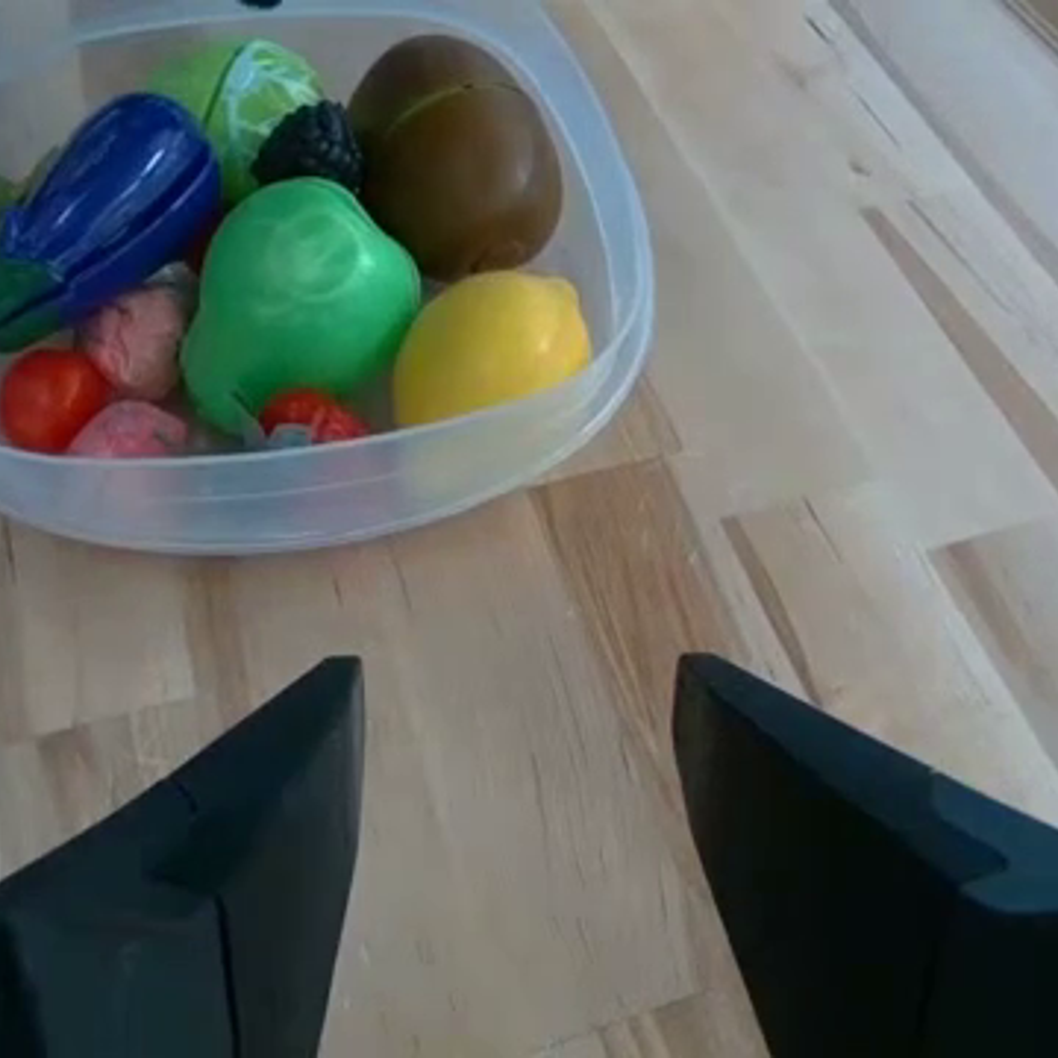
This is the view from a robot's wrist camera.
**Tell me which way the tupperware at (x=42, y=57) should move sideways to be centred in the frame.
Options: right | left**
right

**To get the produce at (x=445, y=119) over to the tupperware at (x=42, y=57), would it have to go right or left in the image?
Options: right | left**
left

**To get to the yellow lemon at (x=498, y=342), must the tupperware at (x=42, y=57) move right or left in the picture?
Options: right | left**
right

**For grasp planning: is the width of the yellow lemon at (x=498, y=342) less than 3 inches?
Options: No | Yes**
Yes

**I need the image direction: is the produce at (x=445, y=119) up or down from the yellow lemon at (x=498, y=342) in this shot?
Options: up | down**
up

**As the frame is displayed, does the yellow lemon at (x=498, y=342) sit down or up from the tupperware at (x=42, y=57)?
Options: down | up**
down

